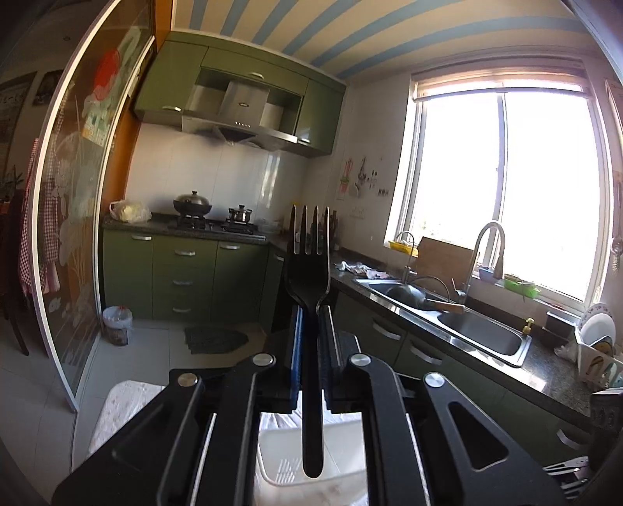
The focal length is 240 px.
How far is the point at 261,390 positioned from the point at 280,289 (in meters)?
1.523

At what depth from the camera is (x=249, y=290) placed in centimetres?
179.9

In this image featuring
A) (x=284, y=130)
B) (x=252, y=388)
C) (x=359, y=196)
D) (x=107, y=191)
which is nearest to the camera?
(x=252, y=388)

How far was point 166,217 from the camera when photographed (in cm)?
170.2

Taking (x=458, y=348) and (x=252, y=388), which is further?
(x=458, y=348)

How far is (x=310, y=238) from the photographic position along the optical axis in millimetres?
137

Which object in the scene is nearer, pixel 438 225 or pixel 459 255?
pixel 459 255

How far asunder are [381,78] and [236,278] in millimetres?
2067

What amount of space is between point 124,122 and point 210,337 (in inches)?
69.12

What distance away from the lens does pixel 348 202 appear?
189.7 centimetres

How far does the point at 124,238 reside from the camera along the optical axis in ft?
4.070

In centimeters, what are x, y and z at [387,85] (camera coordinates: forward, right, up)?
(154.0, 64.5, 140.1)

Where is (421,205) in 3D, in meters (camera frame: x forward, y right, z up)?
(1.454, 0.743, 0.332)

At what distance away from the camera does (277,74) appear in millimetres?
1564

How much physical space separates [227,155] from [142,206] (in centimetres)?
90.1

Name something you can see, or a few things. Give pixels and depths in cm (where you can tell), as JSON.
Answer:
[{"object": "window", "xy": [506, 187]}, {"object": "black plastic fork", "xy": [309, 268], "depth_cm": 13.2}, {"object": "white plastic utensil bin", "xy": [280, 459], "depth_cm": 15.8}, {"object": "steel sink", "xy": [483, 334], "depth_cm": 78.3}]

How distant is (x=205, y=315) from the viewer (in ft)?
5.503

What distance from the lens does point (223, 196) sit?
2.028 meters
